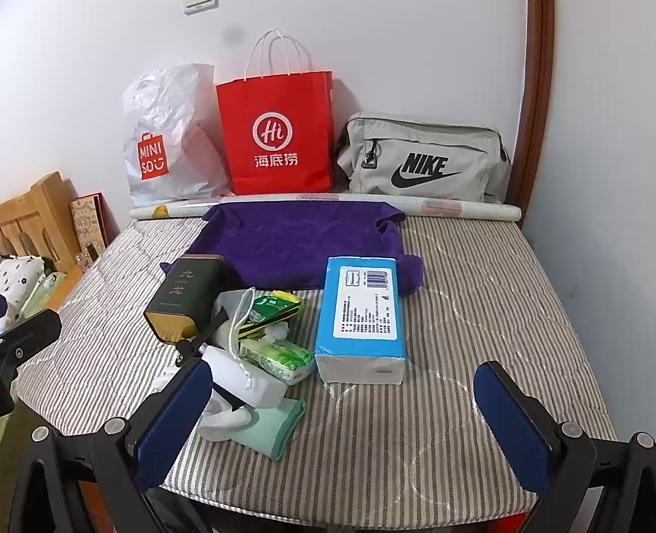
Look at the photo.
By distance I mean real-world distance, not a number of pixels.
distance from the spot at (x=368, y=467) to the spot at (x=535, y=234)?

0.712 meters

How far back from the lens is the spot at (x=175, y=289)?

0.363 meters

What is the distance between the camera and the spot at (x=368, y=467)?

0.249 meters

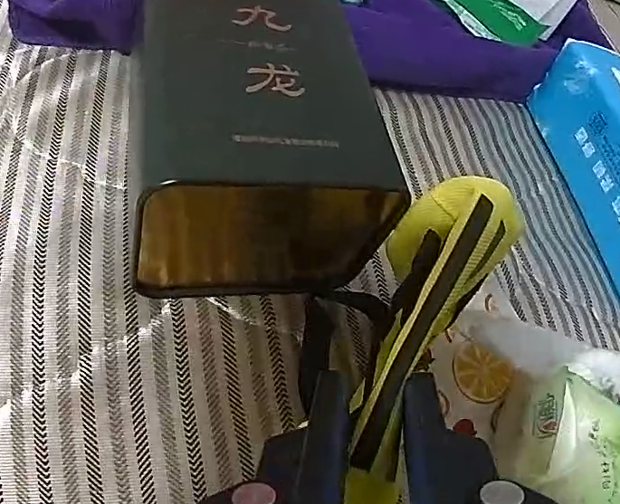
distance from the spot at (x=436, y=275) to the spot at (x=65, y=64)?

0.192 meters

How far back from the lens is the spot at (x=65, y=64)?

0.226 meters

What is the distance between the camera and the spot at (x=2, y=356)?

0.157 meters

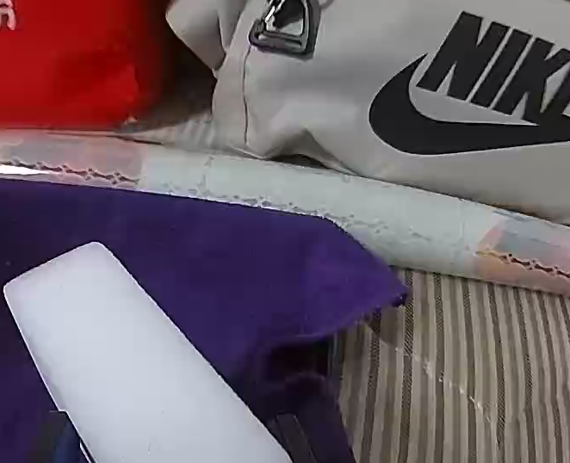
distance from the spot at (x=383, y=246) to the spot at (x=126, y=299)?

0.151 meters

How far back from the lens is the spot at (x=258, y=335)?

0.208 meters

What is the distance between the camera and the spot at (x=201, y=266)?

0.225 meters

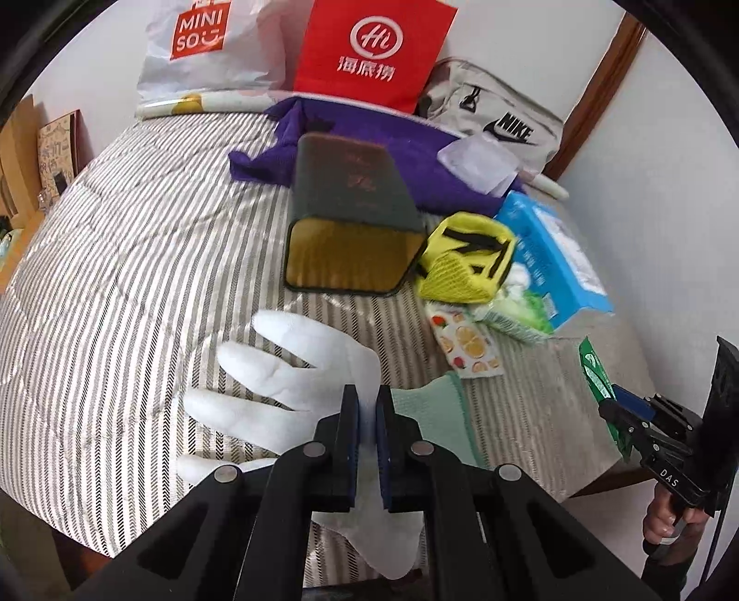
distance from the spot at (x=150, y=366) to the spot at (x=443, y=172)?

0.394 meters

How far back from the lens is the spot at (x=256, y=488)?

0.065 meters

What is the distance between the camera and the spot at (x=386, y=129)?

0.357 meters

